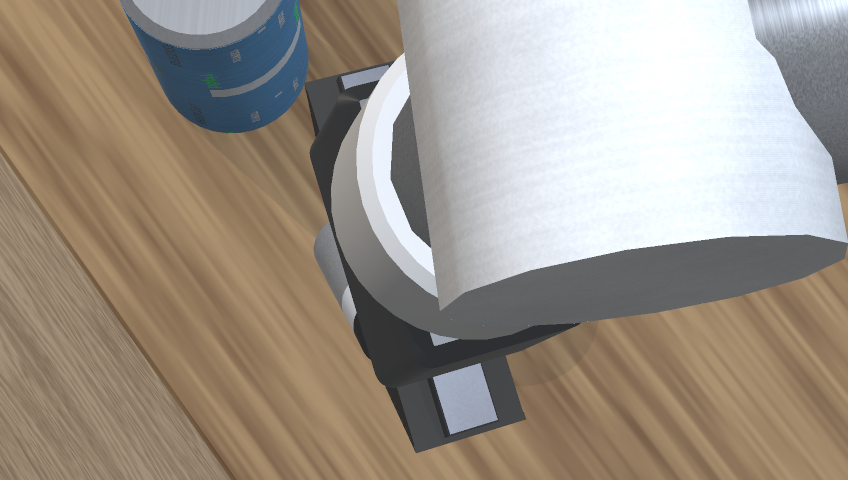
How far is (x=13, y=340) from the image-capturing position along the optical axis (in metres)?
1.648

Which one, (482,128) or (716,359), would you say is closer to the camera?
(482,128)

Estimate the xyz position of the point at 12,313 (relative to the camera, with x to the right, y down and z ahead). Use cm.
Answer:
(-40.9, 7.3, 165.3)

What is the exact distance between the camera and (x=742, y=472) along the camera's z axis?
0.696 m

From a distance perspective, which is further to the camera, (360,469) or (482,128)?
(360,469)

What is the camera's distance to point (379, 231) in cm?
35.8

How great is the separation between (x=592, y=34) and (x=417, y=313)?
13.3 centimetres

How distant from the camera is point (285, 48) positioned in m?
0.657

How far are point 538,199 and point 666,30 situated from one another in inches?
1.32

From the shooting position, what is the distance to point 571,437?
0.698 meters

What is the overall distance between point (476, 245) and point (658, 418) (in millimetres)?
445

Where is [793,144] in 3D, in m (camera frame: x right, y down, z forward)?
(0.059, -0.015, 0.267)

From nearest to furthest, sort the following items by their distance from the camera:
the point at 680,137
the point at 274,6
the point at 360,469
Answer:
the point at 680,137
the point at 274,6
the point at 360,469

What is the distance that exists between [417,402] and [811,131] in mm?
211

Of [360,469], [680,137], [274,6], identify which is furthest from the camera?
[360,469]

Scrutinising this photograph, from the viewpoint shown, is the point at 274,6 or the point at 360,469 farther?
the point at 360,469

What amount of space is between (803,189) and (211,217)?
476 mm

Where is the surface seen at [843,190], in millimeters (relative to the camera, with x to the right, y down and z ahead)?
(182, -21, 722)

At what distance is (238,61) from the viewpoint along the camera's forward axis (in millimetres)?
631

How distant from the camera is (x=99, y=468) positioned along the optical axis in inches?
63.87

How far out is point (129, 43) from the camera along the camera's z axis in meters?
0.733

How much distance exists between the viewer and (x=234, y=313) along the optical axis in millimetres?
708

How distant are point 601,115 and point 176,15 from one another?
1.222ft
